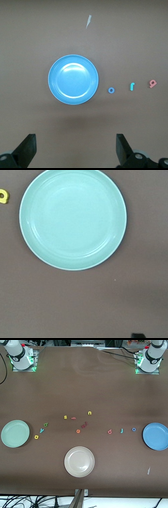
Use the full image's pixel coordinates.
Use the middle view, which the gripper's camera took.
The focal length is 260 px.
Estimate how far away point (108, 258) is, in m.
0.517
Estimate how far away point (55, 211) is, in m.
0.498
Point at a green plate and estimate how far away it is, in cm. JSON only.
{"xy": [72, 217], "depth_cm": 49.8}
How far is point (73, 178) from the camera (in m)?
0.479
